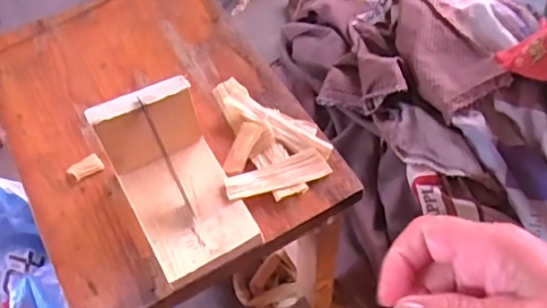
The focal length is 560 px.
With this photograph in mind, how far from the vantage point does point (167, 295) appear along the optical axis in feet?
1.332

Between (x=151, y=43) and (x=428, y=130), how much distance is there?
0.373 m

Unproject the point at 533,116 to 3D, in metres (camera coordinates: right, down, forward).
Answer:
(0.325, -0.046, 0.699)

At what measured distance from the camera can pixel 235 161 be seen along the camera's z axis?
0.456 meters

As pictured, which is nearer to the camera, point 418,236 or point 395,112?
point 418,236

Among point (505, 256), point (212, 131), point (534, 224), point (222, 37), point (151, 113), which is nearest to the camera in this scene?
point (505, 256)

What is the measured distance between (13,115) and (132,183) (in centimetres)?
14.9

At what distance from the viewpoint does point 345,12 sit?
901mm

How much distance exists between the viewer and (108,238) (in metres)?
0.432

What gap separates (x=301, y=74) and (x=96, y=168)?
1.452ft

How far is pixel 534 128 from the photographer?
70.0cm

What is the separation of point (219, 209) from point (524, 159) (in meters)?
0.438

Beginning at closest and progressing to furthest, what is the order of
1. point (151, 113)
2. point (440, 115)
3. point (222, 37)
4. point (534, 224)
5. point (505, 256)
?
point (505, 256), point (151, 113), point (222, 37), point (534, 224), point (440, 115)

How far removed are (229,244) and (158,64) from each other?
0.208m

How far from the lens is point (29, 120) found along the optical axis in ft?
1.637

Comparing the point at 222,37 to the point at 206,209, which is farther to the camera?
the point at 222,37

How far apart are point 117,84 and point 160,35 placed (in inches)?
2.76

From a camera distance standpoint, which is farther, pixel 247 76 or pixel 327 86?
pixel 327 86

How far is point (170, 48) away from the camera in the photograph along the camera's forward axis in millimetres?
541

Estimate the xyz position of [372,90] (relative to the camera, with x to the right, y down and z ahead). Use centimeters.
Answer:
(13.2, -8.4, 74.6)

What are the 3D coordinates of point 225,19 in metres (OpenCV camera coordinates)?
(-0.048, -0.135, 0.562)

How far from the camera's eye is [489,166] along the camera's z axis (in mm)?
690

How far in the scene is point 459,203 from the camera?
25.93 inches
